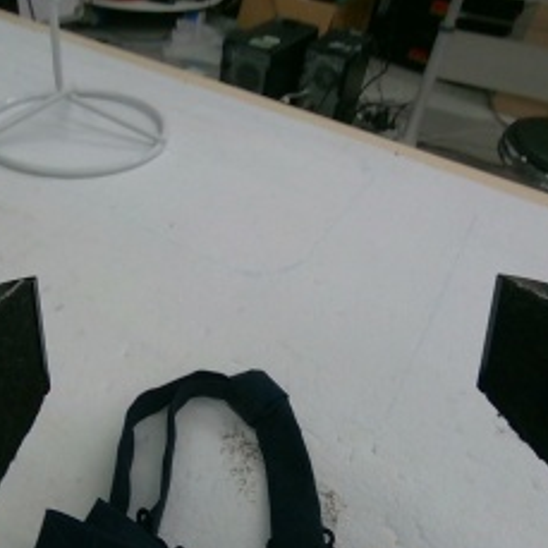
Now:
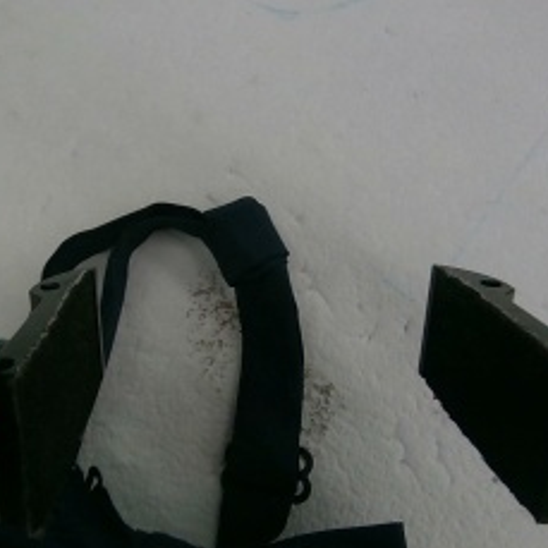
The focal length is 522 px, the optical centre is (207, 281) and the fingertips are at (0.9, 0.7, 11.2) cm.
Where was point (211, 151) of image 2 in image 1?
[220, 350]
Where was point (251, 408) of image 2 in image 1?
[281, 505]
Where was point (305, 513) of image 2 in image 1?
out of view
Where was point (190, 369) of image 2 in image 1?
[229, 489]
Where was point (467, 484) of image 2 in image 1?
out of view
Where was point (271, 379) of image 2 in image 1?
[292, 482]
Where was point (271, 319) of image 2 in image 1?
[287, 436]
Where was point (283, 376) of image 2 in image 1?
[299, 476]
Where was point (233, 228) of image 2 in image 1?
[249, 383]
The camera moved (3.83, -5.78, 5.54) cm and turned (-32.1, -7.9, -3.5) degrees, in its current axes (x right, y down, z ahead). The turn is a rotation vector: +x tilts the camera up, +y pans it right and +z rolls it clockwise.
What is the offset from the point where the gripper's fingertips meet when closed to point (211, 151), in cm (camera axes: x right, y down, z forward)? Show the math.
Match in image 1: (220, 350)
Lens distortion: small
With the camera's turn undone = (220, 350) rotated by (32.1, 7.9, 3.5) degrees = (304, 44)
Disparity in y = 44 - 151 = -107 px
Pixels from centre = 44 - 281 = -237 px
Depth = (focal length * move down - pixels from centre * move ahead) / disparity = (522 * (-5.78) - (-237) * 5.54) / (-107) = (-3017.16 - (-1312.98)) / (-107) = -1704.18 / (-107) = 15.9 cm
Right of the camera = (x - centre x) * depth / focal length = (211 - 207) * 15.9 / 522 = 0.1 cm
Down from the camera = (y - centre y) * depth / focal length = (151 - 281) * 15.9 / 522 = -4.0 cm
From the fingertips = (right, down, depth) - fingertips = (0.1, -4.0, 15.9) - (0.9, 0.7, 11.2) = (-0.8, -4.7, 4.7) cm
Is that point where the fingertips would close? no
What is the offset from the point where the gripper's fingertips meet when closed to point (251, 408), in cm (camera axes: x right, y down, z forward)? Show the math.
Match in image 1: (281, 505)
Lens distortion: small
With the camera's turn undone = (281, 505) rotated by (32.1, 7.9, 3.5) degrees = (345, 207)
Disparity in y = 207 - 408 = -201 px
Pixels from centre = 207 - 281 = -74 px
Depth = (focal length * move down - pixels from centre * move ahead) / disparity = (522 * (-5.78) - (-74) * 5.54) / (-201) = (-3017.16 - (-409.96)) / (-201) = -2607.2 / (-201) = 13.0 cm
Right of the camera = (x - centre x) * depth / focal length = (251 - 207) * 13.0 / 522 = 1.1 cm
Down from the camera = (y - centre y) * depth / focal length = (408 - 281) * 13.0 / 522 = 3.2 cm
From the fingertips = (right, down, depth) - fingertips = (1.1, 3.2, 13.0) - (0.9, 0.7, 11.2) = (0.2, 2.5, 1.8) cm
Is that point where the fingertips would close? no
